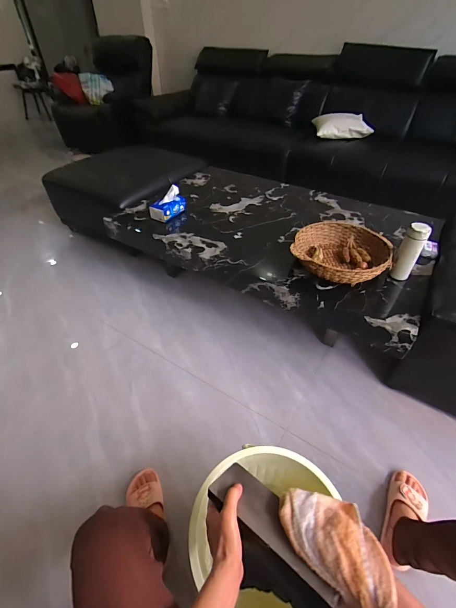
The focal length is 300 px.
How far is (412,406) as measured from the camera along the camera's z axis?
3.594 feet

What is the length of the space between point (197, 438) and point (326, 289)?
690mm

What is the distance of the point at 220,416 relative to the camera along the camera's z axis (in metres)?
1.060

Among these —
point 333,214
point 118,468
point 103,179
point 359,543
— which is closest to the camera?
point 359,543

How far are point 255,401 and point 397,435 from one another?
0.499m

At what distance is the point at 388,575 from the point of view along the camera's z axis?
0.383 metres

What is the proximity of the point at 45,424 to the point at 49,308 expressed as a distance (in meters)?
0.654

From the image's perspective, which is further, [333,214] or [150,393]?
[333,214]

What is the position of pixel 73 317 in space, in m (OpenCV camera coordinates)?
(-0.747, 0.064, 1.433)

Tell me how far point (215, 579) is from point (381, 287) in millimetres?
1036

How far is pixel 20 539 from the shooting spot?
0.803 metres

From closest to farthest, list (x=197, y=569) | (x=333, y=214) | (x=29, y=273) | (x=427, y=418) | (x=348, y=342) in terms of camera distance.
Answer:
(x=197, y=569), (x=427, y=418), (x=348, y=342), (x=333, y=214), (x=29, y=273)

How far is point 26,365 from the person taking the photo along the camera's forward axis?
122.1 centimetres

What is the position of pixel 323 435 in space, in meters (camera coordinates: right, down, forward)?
(0.332, 0.456, 1.028)

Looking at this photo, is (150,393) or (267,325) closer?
(150,393)

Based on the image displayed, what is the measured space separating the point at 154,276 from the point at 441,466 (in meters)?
1.507

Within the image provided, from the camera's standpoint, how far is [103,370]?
1197 mm

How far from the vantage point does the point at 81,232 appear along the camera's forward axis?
2066 millimetres

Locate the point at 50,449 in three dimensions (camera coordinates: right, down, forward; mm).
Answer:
(-587, 480, 978)

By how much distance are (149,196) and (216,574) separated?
164.7 cm

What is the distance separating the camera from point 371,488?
0.888 m

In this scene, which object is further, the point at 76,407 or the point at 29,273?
the point at 29,273

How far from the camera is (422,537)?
0.680 meters
